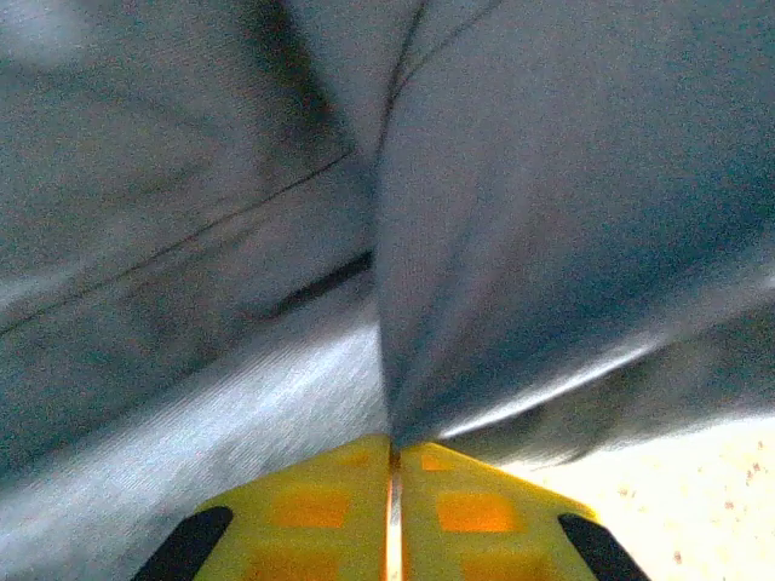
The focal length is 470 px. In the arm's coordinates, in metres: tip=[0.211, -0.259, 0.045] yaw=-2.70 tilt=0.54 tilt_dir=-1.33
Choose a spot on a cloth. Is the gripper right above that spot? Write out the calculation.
Cloth: at (547, 170)
Where the gripper would land: (383, 435)
Error right in the picture: about 0.039 m
Error up in the picture: about 0.064 m
Picture right, in the arm's axes = (cos(yaw), sin(yaw)) = (cos(-2.70), sin(-2.70)) = (-0.904, -0.427)
Picture up, in the arm's axes = (-sin(yaw), cos(yaw)) = (0.427, -0.904)
Move = error right * picture right + error up * picture up = 0.039 * (-0.904, -0.427) + 0.064 * (0.427, -0.904) = (-0.008, -0.075) m
New position = tip + move = (0.211, -0.259) + (-0.008, -0.075) = (0.203, -0.334) m
Length of the move = sqrt((-0.008)^2 + (-0.075)^2) = 0.075 m
Lined up (within 0.02 m)? 0.075 >= 0.02, so no
